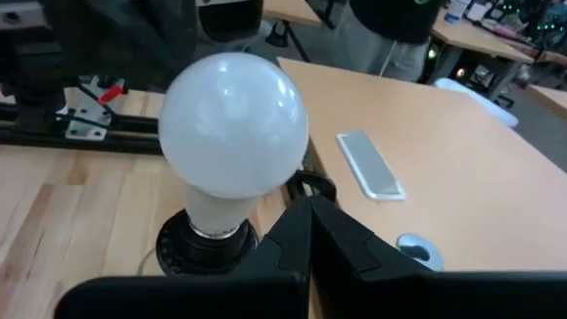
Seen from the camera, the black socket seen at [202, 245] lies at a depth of 16.1 centimeters.
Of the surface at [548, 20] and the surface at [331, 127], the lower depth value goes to the surface at [331, 127].
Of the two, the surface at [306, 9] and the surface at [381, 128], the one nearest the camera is the surface at [381, 128].
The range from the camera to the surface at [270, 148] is 12.3 centimeters.
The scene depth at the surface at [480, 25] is 254.9 centimeters.
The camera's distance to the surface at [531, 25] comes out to 261.8 centimeters.
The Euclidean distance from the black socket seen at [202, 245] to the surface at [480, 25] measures 312.2 centimeters.
